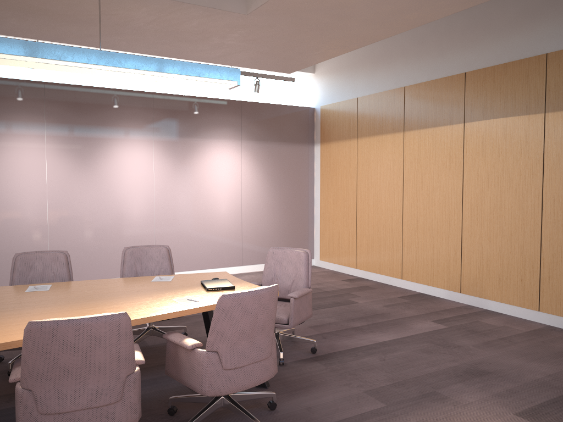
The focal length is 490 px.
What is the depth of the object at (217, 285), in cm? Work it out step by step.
Edges: (202, 285), (232, 284)
Physical size ≈ 24.6 cm
Size in pixels = √((232 − 202)² + (285 − 284)²) = 30 px
Depth = focal length × physical size / size in pixels = 490 × 24.6 / 30 = 401.8 cm
